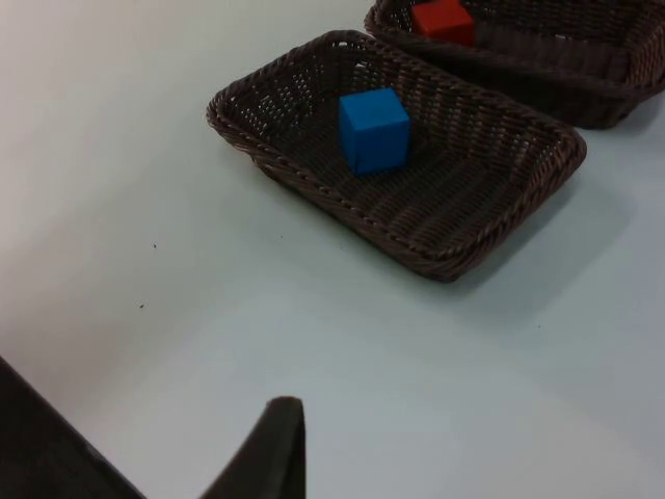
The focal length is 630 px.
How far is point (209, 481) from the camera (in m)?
0.405
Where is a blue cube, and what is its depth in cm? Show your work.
Position in the image: (375, 124)
Opposite edges: (368, 92), (381, 170)
Size in pixels = √((381 - 368)² + (170 - 92)²) = 79 px
Real size ≈ 6.9 cm
Distance = focal length × real size / size in pixels = 630 × 6.9 / 79 = 55.0 cm
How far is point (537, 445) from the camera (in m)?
0.410
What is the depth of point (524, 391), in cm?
43.6
